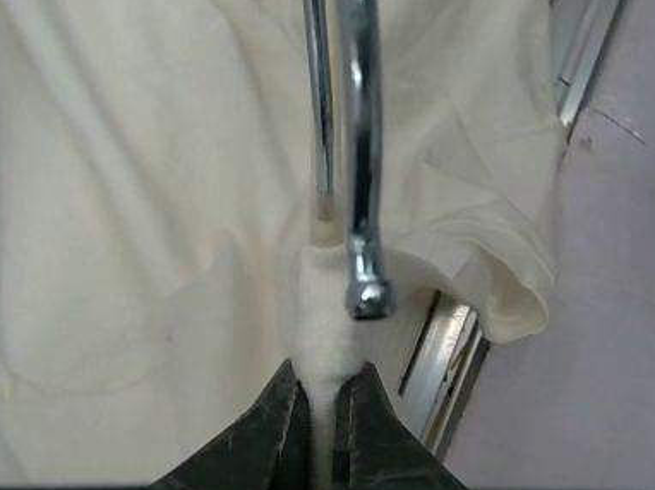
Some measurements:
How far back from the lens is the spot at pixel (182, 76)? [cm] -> 39.3 centimetres
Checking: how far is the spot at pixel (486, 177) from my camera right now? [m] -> 0.409 metres
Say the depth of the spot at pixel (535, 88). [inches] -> 16.4 inches
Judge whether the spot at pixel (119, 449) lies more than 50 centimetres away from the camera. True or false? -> False
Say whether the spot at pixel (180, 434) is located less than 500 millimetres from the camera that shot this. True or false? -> True
